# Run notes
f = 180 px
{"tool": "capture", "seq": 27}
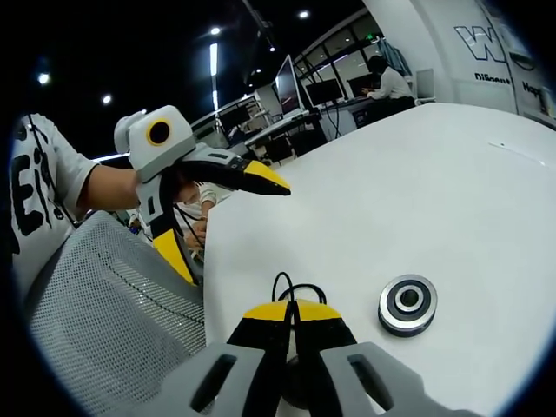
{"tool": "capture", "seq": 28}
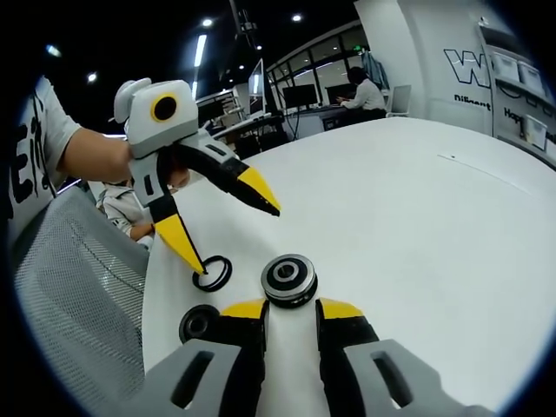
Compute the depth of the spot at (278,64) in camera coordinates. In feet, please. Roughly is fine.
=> approximately 12 feet
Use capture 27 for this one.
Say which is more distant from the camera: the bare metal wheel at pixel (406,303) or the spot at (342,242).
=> the spot at (342,242)
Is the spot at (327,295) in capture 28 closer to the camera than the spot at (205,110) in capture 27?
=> yes
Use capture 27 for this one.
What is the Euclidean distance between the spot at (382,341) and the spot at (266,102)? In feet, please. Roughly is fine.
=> approximately 19 feet
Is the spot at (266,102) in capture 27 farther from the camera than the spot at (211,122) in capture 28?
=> yes
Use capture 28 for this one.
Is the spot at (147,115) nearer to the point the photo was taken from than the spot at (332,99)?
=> yes
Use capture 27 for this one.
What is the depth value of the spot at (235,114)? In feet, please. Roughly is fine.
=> approximately 10 feet
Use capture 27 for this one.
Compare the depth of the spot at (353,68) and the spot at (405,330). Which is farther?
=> the spot at (353,68)
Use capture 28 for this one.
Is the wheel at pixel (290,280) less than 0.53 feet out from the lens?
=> yes
